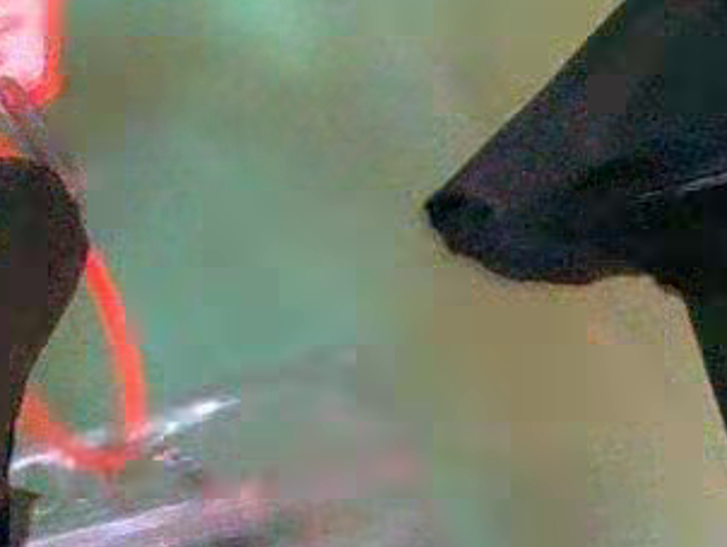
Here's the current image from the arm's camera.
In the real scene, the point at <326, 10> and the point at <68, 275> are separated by 81 millimetres, point to point.
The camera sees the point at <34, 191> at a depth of 92 millimetres.
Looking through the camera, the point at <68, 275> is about 101 millimetres away.
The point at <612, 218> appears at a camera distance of 101 millimetres.
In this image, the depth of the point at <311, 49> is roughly 162 millimetres.
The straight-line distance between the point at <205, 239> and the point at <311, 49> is 37 millimetres.
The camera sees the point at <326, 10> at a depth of 163 millimetres.
